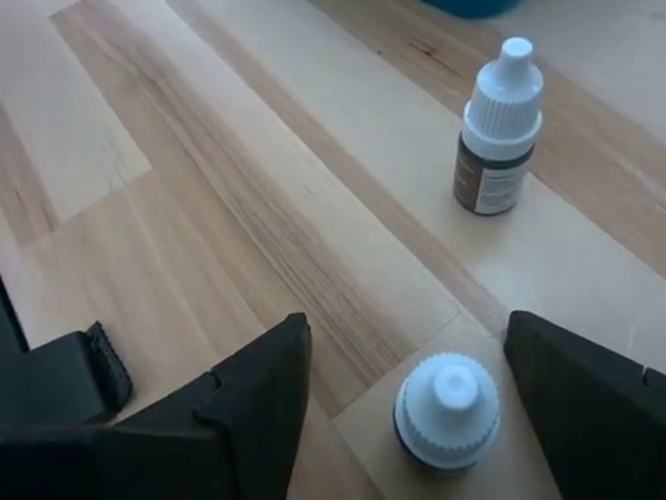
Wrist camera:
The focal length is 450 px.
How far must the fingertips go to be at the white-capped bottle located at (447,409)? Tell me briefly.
From the fingertips, the distance to the white-capped bottle located at (447,409) comes to 4.4 cm.

